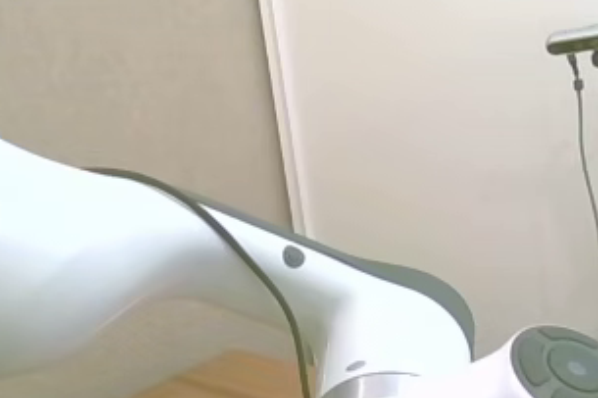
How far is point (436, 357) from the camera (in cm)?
43.2
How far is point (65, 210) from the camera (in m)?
0.343
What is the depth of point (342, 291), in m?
0.468
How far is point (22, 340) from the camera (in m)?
0.332
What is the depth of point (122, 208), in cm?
37.3
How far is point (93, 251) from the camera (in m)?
0.345
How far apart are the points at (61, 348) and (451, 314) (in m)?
0.229
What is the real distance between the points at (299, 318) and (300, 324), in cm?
0.6
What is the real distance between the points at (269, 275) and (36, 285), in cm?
15.2
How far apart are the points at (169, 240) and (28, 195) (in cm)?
8.1
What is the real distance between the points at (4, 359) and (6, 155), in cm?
9.0
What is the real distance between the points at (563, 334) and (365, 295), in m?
0.122
